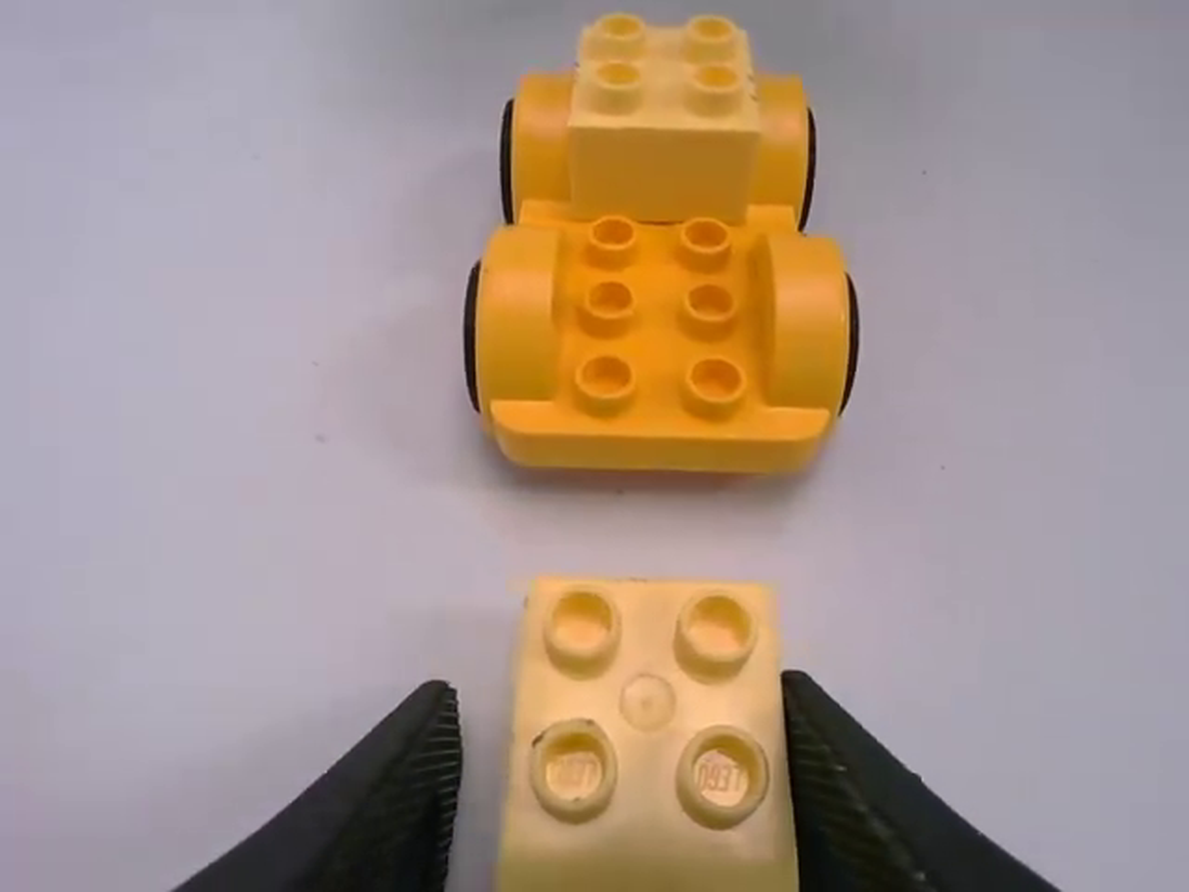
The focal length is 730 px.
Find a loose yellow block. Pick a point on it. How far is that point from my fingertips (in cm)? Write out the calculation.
Where the fingertips would meet: at (614, 716), depth ≈ 9.5 cm
Loose yellow block: at (645, 827), depth ≈ 7.7 cm
Ahead = object depth − fingertip depth = 7.7 − 9.5 = -1.8 cm
Right of the fingertips ≈ 0.3 cm
Down from the fingertips ≈ 0.6 cm
Total distance = √(ahead² + right² + down²) = √((-1.8)² + 0.3² + 0.6²) = 1.9 cm
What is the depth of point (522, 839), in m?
0.077
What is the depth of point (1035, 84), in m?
0.196
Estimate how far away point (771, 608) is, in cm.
9.1
